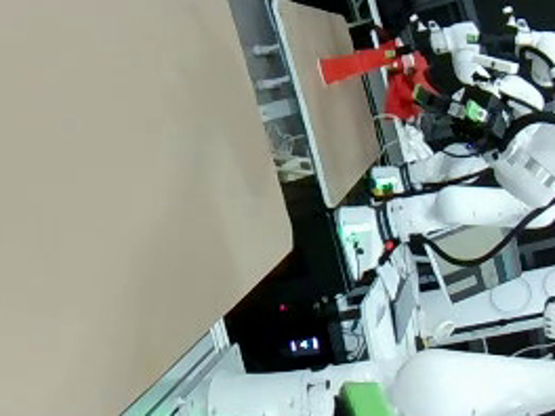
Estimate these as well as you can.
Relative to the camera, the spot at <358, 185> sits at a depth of 273 cm.
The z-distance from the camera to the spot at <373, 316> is 237 cm.
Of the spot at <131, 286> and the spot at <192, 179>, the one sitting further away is the spot at <192, 179>.
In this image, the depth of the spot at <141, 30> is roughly 86 cm.
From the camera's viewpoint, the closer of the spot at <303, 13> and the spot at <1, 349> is the spot at <1, 349>.
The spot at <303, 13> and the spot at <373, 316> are 97 cm apart.
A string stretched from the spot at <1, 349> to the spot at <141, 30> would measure 47 cm.
